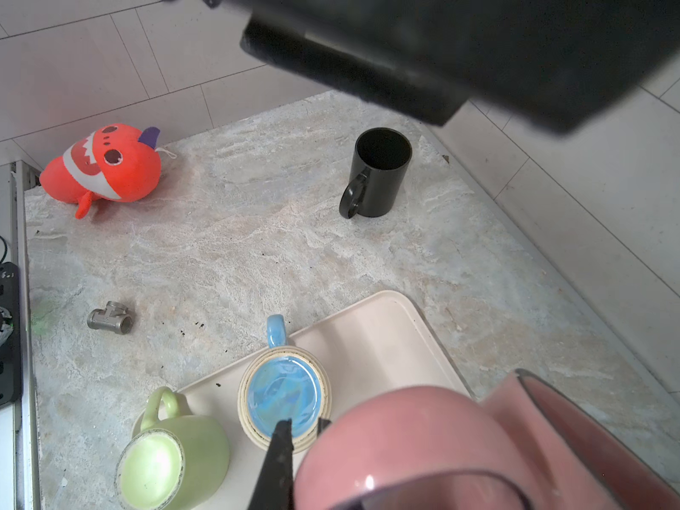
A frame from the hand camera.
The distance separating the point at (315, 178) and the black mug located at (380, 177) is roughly 14.7 cm.
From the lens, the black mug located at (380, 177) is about 40.9 cm away.
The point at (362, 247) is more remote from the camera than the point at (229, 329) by 8.5 cm.
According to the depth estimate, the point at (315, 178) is 51.5 cm from the camera.
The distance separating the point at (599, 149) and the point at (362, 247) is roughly 31.1 cm.
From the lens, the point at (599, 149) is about 40.9 cm away.
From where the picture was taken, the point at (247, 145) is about 53.7 cm away.
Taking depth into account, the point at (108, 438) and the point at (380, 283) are 39.0 cm apart.
